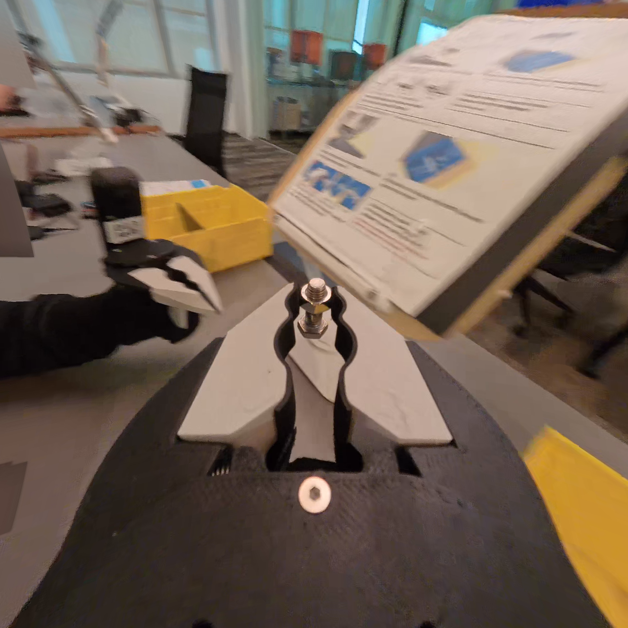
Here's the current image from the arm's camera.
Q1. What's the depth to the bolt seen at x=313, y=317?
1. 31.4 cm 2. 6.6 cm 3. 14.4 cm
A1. 3

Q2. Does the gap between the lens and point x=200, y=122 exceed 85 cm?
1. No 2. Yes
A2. 2

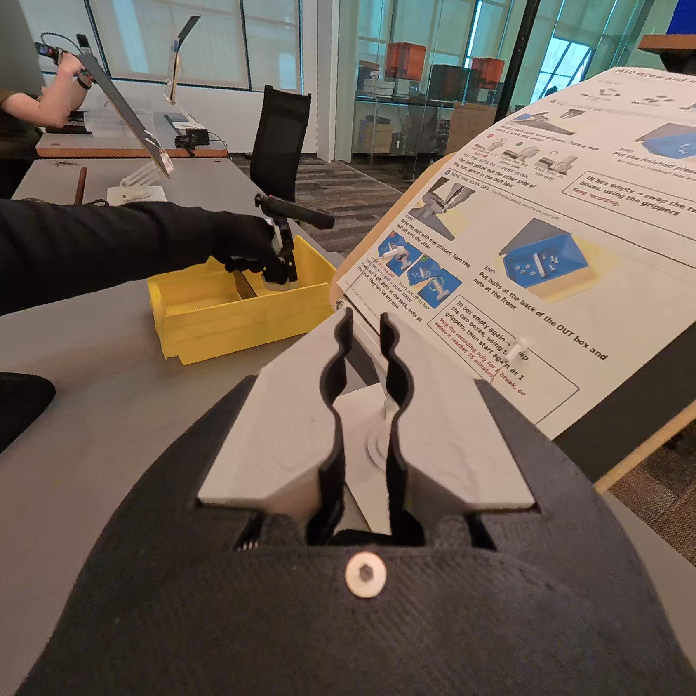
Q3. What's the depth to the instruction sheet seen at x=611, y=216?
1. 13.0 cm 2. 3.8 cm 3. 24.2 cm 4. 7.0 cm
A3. 3

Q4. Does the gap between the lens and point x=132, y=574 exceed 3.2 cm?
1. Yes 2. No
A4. 1

